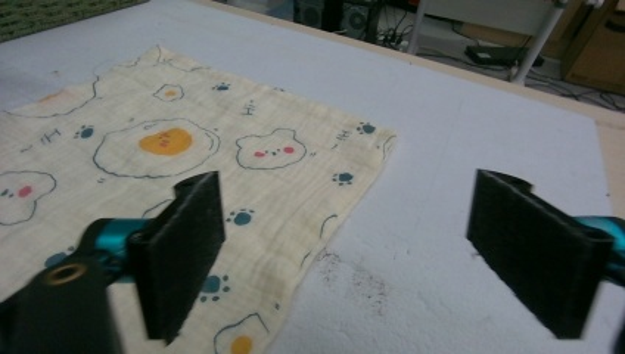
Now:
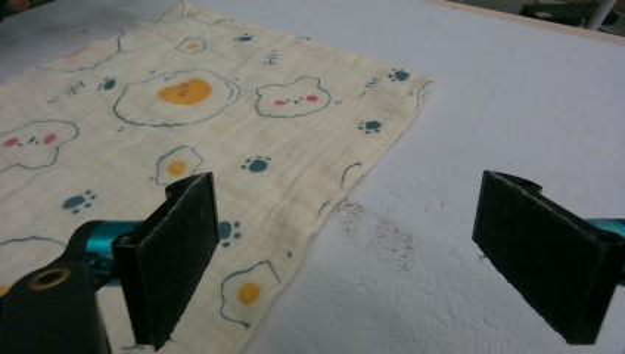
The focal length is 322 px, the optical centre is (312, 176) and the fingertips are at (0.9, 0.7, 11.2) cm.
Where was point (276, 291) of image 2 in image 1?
[266, 342]
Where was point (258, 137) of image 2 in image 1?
[240, 190]
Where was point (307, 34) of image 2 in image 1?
[280, 85]
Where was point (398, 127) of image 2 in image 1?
[368, 179]
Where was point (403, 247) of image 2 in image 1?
[377, 293]
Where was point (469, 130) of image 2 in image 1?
[428, 181]
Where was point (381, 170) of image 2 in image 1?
[354, 220]
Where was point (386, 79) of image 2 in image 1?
[355, 132]
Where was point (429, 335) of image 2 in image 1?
out of view
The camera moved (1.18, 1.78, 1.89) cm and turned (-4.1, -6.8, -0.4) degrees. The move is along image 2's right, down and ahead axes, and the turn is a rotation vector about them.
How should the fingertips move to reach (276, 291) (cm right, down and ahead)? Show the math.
Match in image 1: (266, 342)
Lens distortion: small
Without the rotation = (266, 342) rotated by (4.1, 6.8, 0.4) degrees = (304, 312)
Parallax in x = 304 - 276 = 28 px
Pixels from centre = 304 - 312 = -8 px
Depth = (focal length × move right - pixels from centre × move ahead) / parallax = (322 × 1.18 - (-8) × 1.89) / 28 = (379.96 - (-15.12)) / 28 = 395.08 / 28 = 14.1 cm
Right of the camera = (x - centre x) × depth / focal length = (276 - 312) × 14.1 / 322 = -1.6 cm
Down from the camera = (y - centre y) × depth / focal length = (291 - 176) × 14.1 / 322 = 5.0 cm
Offset = (right, down, depth) - fingertips = (-1.6, 5.0, 14.1) - (0.9, 0.7, 11.2) = (-2.5, 4.3, 2.9) cm
Between the fingers? no
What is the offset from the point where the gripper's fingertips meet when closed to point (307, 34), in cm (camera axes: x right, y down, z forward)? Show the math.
Match in image 1: (280, 85)
Lens distortion: small
Without the rotation = (280, 85) rotated by (4.1, 6.8, 0.4) degrees = (319, 60)
Parallax in y = 60 - 34 = 26 px
Pixels from centre = 60 - 176 = -116 px
Depth = (focal length × move down - pixels from centre × move ahead) / parallax = (322 × 1.78 - (-116) × 1.89) / 26 = (573.16 - (-219.24)) / 26 = 792.4 / 26 = 30.5 cm
Right of the camera = (x - centre x) × depth / focal length = (307 - 312) × 30.5 / 322 = -0.5 cm
Down from the camera = (y - centre y) × depth / focal length = (34 - 176) × 30.5 / 322 = -13.5 cm
Offset = (right, down, depth) - fingertips = (-0.5, -13.5, 30.5) - (0.9, 0.7, 11.2) = (-1.4, -14.2, 19.3) cm
Between the fingers? no
